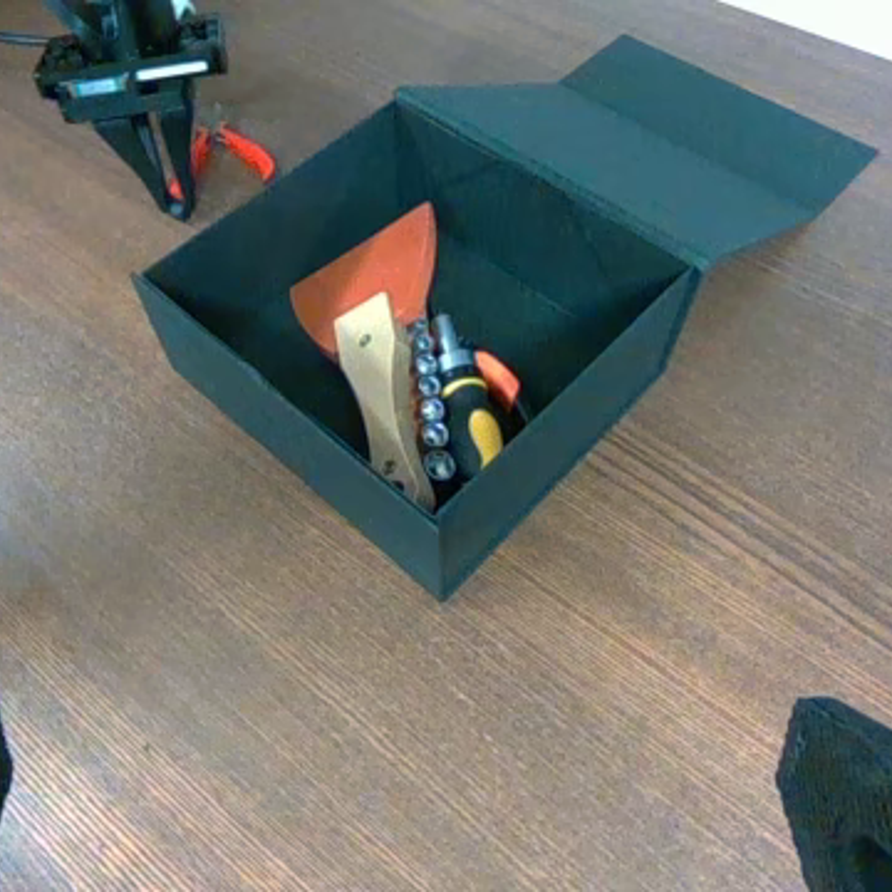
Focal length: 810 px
Prompt: What is the depth gap between the gripper fingertips and the tan handle, along the approach direction only, in m? Leave out the unit.
Response: 0.318

Prompt: Is the tan handle left or right of the robot hand?
Response: left

Prompt: How much approach distance remains between the fingertips and the orange blade at [390, 261], in m? Leave out the unit.
Response: 0.363

Prompt: Is my end effector aligned on the orange blade at [390, 261] inside 0.01 m?
Response: no

